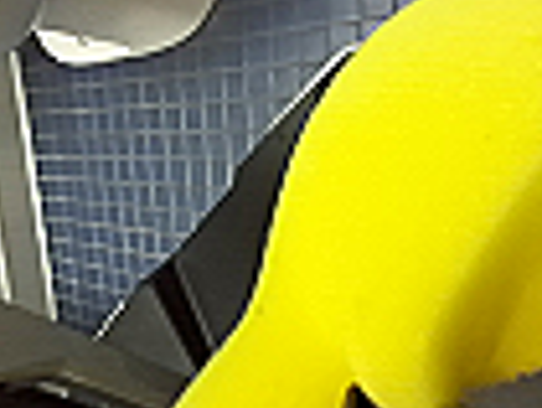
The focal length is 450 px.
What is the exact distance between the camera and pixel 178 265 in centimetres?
63.6

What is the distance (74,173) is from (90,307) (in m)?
0.342

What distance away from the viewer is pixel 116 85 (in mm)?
984

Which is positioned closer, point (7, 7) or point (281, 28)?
point (7, 7)

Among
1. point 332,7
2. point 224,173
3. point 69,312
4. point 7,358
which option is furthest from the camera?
point 69,312

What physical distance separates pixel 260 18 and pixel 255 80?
100 mm

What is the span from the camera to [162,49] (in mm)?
891

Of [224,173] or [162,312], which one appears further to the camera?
[224,173]

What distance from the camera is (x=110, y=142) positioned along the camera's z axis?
3.363ft

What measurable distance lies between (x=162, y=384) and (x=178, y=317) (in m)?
0.240

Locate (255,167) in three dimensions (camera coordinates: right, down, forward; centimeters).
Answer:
(-1.5, -3.8, 47.2)

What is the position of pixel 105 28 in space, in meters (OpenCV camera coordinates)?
(-0.261, -0.280, 0.742)

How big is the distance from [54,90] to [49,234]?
37.4 centimetres

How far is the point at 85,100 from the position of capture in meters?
1.047

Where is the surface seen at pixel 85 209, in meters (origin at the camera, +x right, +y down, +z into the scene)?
(-0.439, 0.012, 1.120)

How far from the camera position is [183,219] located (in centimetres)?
94.6

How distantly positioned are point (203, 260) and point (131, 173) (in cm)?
47.9

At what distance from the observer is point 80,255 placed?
3.836 ft

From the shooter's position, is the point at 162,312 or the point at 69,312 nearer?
the point at 162,312

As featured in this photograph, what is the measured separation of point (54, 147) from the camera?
3.753ft

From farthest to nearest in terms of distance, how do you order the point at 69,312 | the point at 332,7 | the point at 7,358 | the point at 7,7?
the point at 69,312
the point at 332,7
the point at 7,7
the point at 7,358

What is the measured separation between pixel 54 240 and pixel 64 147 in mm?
259

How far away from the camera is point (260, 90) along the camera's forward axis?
0.777 meters
